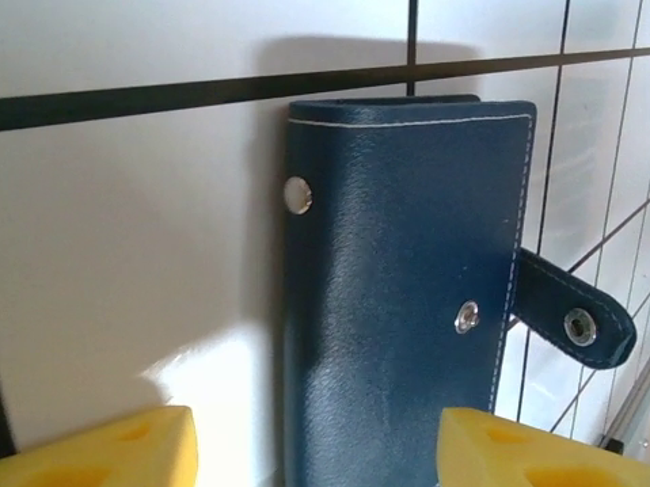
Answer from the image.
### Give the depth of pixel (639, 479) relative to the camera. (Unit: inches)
I'd estimate 2.6 in.

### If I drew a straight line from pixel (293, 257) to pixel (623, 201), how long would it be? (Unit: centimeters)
My estimate is 28.4 cm.

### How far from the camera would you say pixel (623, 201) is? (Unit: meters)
Estimated at 0.318 m.

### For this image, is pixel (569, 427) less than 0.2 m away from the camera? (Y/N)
N

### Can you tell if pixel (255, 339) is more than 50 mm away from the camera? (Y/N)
Y

